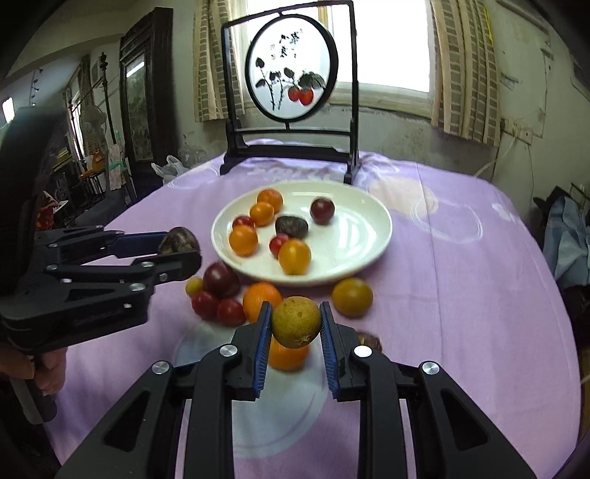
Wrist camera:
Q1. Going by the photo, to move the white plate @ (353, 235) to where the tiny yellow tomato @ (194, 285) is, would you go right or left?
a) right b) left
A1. b) left

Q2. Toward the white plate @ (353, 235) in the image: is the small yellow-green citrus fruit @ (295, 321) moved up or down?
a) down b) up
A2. b) up

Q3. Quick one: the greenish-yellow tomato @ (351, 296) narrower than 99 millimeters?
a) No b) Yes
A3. b) Yes

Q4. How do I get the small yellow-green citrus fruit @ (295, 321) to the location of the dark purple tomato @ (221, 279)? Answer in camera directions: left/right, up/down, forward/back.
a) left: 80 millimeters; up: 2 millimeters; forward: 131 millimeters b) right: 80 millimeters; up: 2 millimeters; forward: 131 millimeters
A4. a) left: 80 millimeters; up: 2 millimeters; forward: 131 millimeters

